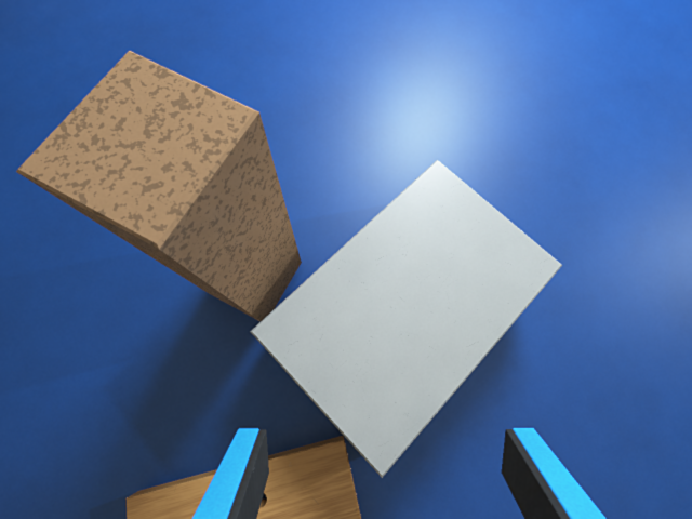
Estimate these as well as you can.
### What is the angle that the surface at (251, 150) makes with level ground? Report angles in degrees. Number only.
90

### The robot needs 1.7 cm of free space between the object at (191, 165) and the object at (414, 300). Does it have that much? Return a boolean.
false

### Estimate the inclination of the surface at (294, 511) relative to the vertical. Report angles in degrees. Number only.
90

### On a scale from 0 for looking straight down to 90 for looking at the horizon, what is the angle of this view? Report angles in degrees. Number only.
18

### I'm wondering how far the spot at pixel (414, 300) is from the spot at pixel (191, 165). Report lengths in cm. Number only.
12.1

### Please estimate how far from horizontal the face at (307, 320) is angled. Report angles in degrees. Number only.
0

